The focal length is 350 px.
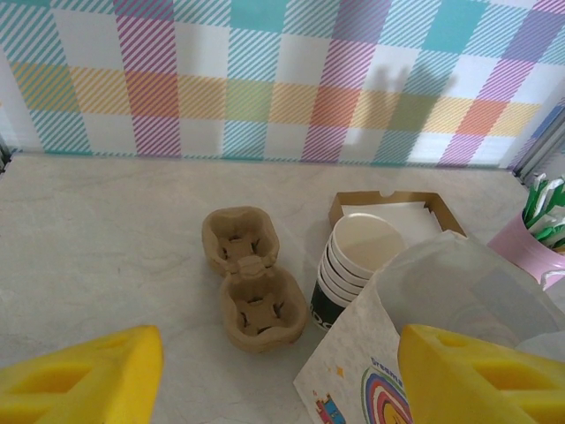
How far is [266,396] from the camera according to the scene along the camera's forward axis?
0.432 meters

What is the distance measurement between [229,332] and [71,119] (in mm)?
508

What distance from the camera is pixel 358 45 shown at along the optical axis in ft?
2.018

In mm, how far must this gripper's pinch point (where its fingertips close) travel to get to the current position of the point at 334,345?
246

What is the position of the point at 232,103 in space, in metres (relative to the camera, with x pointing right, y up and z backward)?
(-0.086, 0.210, -0.664)

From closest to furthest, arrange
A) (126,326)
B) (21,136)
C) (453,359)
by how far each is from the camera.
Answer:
1. (453,359)
2. (126,326)
3. (21,136)

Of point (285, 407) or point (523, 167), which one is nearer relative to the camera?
point (285, 407)

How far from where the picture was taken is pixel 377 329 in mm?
246

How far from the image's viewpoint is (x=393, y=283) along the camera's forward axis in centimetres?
27.1

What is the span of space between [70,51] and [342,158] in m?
0.563

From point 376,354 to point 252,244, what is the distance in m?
0.318

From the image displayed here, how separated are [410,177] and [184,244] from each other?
52.7 cm

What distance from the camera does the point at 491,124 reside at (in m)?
0.793

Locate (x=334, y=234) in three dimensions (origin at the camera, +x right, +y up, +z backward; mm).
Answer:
(64, -24, -393)

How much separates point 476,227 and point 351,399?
0.541 m

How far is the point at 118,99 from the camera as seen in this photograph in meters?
0.624

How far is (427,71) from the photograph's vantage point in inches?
26.38

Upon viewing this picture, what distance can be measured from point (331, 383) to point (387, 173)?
1.810 ft

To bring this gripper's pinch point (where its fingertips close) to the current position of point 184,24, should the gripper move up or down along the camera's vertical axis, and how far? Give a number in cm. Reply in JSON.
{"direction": "up", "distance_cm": 33.7}

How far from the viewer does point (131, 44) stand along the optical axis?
22.05 inches

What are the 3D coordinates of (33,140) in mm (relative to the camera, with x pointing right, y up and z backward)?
(-469, 139, -658)

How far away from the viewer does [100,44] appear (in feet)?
1.815

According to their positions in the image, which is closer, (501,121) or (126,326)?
(126,326)

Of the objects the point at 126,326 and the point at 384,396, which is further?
the point at 126,326

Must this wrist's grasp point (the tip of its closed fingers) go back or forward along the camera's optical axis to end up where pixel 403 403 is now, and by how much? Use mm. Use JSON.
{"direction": "forward", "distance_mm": 150}

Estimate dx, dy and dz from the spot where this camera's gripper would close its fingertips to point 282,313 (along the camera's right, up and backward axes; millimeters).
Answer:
(5, -100, -377)

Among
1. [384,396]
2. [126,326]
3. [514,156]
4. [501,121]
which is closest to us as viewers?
[384,396]
